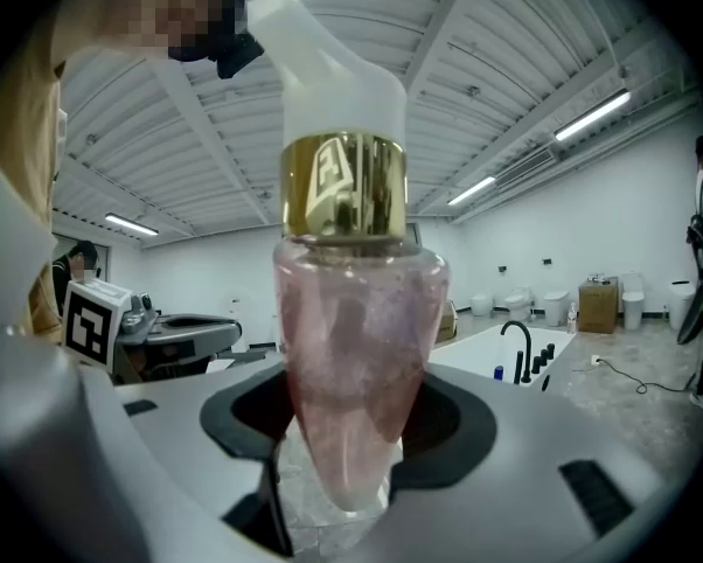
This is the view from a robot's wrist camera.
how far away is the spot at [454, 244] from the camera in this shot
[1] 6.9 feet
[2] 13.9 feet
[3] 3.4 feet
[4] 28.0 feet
2
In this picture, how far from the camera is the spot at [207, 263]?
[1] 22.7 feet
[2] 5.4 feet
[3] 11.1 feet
3
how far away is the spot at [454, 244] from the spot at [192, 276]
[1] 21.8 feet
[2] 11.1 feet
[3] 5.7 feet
1
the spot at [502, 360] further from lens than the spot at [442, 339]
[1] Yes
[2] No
2
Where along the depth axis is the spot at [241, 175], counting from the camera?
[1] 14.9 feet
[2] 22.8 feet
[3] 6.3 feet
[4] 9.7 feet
3
